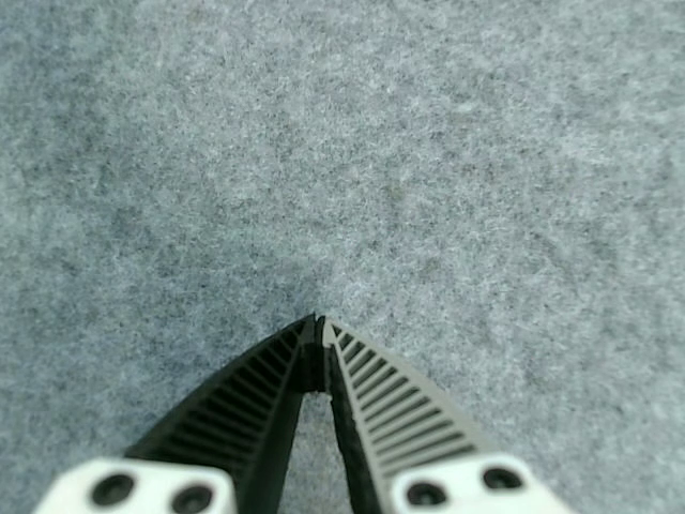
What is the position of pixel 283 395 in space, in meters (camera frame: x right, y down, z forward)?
(-0.011, 0.030, 0.104)

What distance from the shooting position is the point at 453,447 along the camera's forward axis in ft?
0.28

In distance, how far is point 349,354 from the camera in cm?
11.4

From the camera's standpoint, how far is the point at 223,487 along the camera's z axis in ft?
0.24

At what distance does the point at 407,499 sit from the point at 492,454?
17 mm

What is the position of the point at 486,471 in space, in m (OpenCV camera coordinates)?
(0.024, 0.034, 0.076)

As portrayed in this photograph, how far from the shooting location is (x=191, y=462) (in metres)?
0.08

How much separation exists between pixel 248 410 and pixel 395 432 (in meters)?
0.03

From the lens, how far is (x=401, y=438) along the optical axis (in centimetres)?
8.8

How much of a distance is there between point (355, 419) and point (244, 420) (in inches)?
0.85

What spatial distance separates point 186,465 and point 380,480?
0.03 m

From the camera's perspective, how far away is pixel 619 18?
0.493 ft

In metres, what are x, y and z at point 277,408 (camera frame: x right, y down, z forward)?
(-0.012, 0.032, 0.100)

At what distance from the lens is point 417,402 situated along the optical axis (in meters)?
0.10

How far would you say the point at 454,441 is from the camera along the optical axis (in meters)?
0.09

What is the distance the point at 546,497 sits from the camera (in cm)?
7.1

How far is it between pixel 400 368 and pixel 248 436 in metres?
0.04
